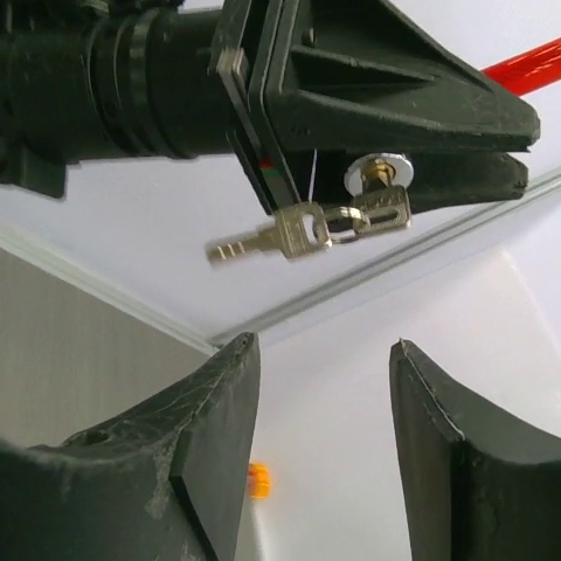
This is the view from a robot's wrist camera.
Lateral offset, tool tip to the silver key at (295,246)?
Left: 0.010 meters
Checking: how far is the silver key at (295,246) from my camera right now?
0.170 meters
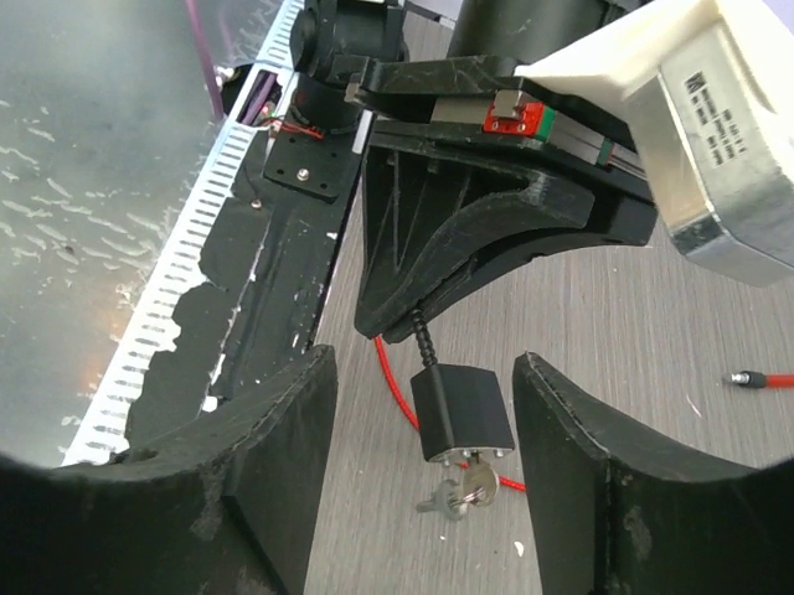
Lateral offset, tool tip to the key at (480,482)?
Right: 0.019 meters
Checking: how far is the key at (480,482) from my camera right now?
0.181 meters
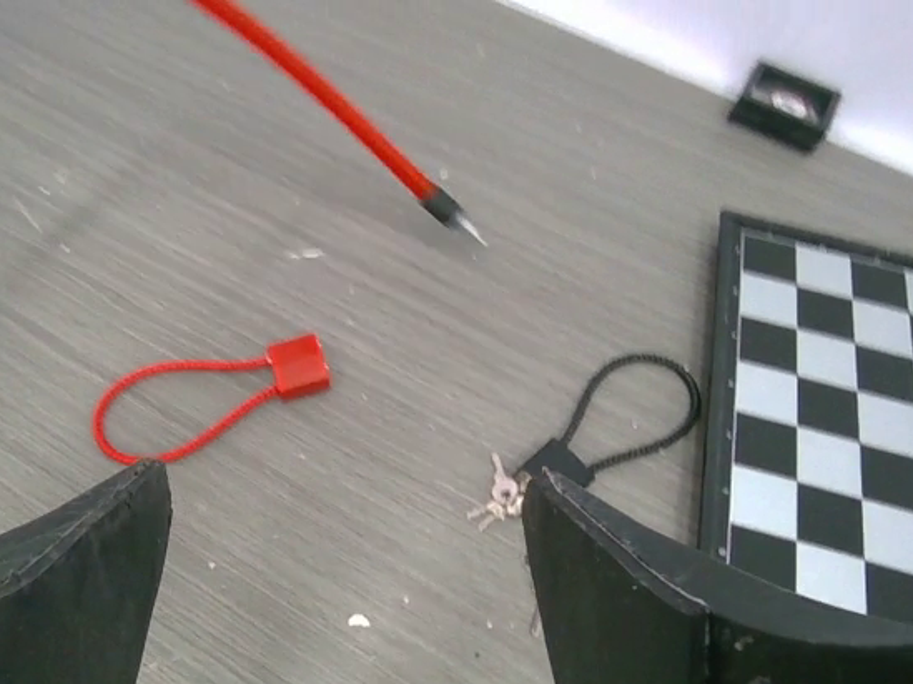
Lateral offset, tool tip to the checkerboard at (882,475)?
Right: 0.297 meters
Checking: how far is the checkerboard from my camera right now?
0.401 meters
